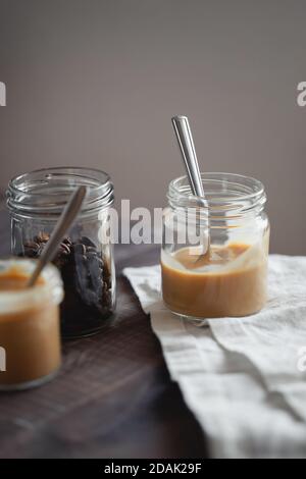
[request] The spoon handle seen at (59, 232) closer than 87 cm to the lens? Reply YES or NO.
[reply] YES.
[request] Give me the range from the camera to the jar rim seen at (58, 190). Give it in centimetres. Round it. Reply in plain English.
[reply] I'd say 75 cm.
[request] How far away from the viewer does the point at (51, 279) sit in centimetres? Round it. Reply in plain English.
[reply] The camera is 65 cm from the point at (51, 279).
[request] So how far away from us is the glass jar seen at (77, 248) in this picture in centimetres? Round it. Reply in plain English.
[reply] Looks like 70 cm.
